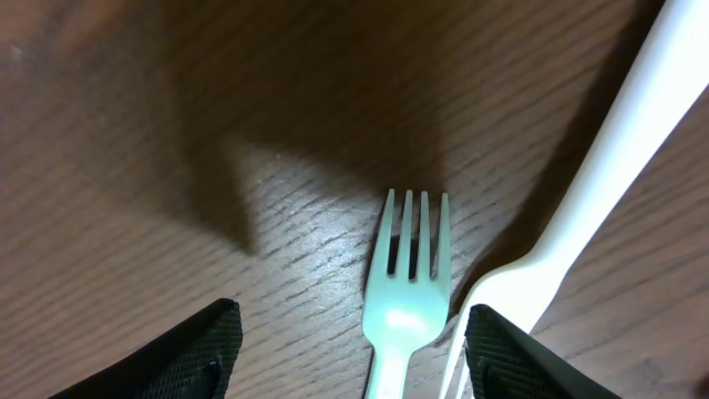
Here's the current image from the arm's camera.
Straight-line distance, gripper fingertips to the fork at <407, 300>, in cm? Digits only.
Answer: 1.8
